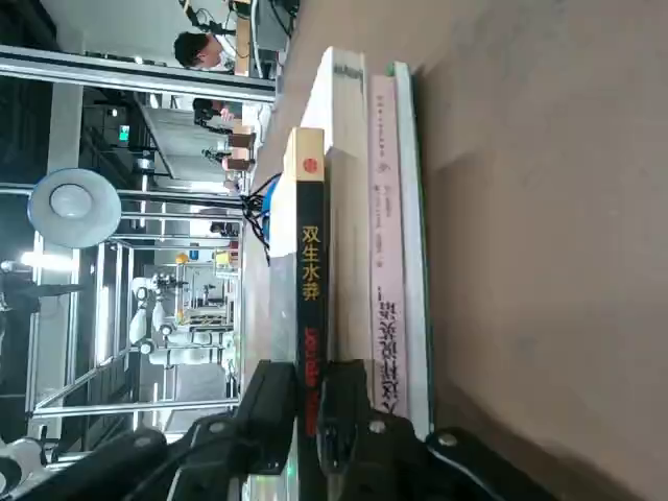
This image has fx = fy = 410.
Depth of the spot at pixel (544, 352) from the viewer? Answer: about 12.2 cm
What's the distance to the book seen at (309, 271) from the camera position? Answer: about 13.7 cm
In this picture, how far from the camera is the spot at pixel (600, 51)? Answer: about 10.5 cm
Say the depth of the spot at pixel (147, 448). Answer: about 9.2 cm
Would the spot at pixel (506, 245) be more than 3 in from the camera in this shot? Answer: yes
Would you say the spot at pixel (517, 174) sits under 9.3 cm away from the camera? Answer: no
